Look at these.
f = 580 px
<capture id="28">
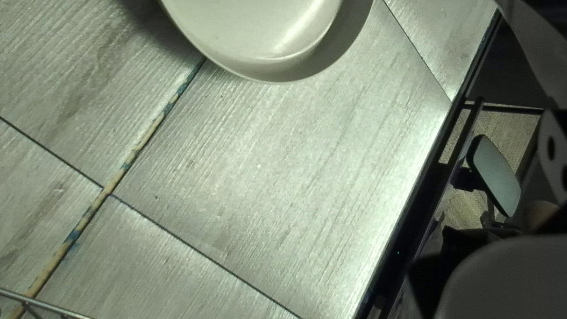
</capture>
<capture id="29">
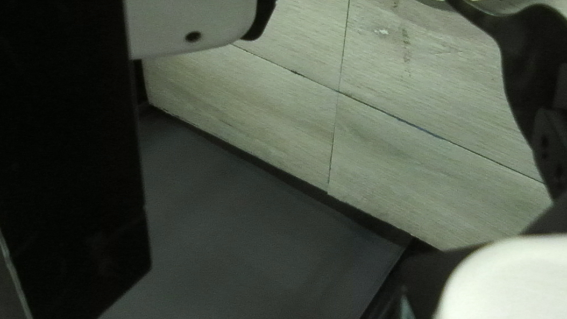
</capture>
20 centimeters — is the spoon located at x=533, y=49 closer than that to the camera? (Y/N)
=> Y.
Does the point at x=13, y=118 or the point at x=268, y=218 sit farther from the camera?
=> The point at x=268, y=218.
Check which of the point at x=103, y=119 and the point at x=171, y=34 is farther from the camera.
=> The point at x=171, y=34.
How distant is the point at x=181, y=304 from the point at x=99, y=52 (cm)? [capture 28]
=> 20.1 centimeters.
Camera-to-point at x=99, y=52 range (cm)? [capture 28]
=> 40.7 centimeters.
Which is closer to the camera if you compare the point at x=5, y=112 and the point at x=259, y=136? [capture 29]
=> The point at x=5, y=112.
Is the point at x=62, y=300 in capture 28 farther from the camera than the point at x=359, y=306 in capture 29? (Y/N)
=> N.
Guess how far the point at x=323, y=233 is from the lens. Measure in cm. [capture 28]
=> 57.1 centimeters.
